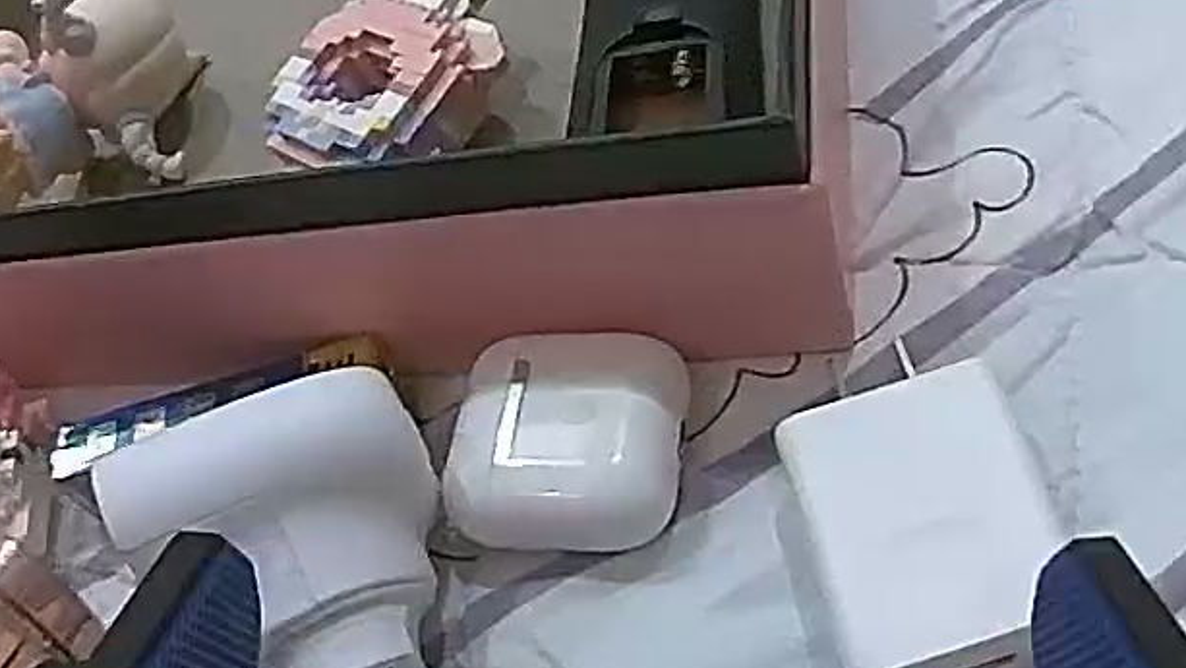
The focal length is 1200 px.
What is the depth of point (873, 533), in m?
0.178
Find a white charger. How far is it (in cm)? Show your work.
Pixel: (925, 510)
Opposite edges: (812, 582), (1050, 501)
Apparent size = √((1050 − 812)² + (582 − 501)²) = 251 px
Actual size ≈ 3.9 cm
Distance = focal length × actual size / apparent size = 1200 × 3.9 / 251 = 18.6 cm
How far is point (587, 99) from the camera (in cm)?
26.6
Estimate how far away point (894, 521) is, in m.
0.179
